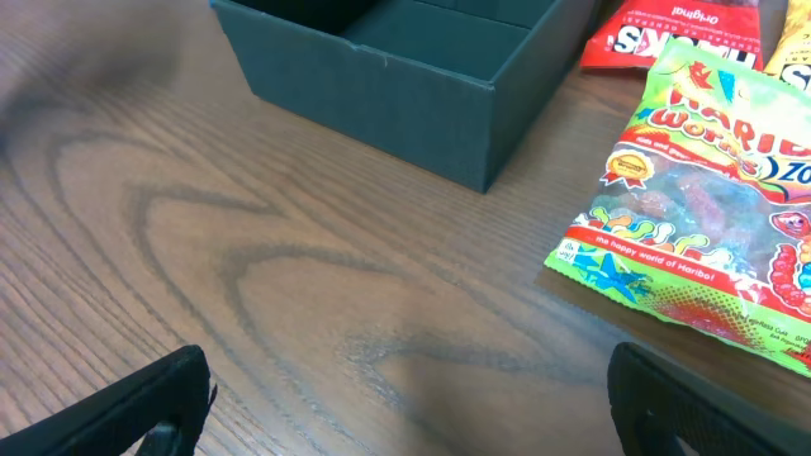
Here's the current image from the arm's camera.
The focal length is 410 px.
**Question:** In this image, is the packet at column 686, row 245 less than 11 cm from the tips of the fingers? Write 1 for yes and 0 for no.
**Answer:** 0

